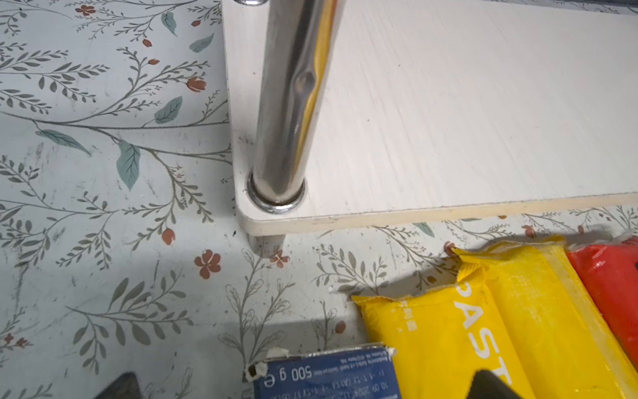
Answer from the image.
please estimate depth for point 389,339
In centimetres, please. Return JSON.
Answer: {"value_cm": 18.8}
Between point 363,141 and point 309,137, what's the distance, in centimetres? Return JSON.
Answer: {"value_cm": 7.3}
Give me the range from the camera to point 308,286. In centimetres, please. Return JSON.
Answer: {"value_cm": 21.5}
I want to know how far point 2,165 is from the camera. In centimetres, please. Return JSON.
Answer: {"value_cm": 20.7}
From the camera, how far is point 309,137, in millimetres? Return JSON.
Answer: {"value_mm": 133}
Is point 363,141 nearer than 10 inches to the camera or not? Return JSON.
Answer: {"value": true}
